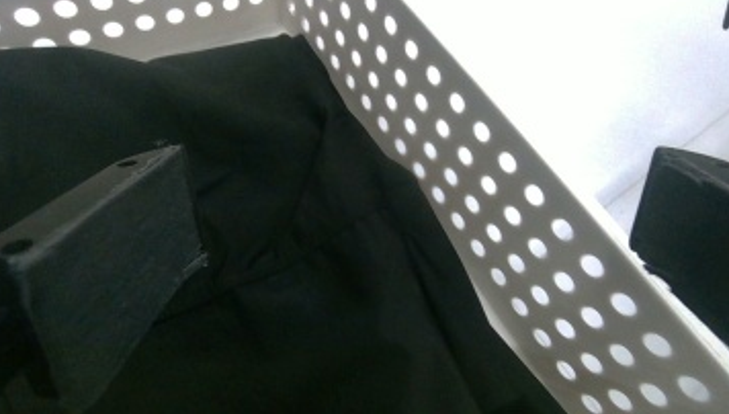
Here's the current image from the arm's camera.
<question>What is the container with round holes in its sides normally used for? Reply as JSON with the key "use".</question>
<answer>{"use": "holding laundry or other household items"}</answer>
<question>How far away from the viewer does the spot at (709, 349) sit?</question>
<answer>approx. 12.0 centimetres</answer>
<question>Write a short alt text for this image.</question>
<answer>Gripper over black fabric in a holed basket</answer>
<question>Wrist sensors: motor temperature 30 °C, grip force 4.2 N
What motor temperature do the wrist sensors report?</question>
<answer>30 °C</answer>
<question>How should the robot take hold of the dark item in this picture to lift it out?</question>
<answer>Pinch a fold and lift gently</answer>
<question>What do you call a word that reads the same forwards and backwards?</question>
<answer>A palindrome</answer>
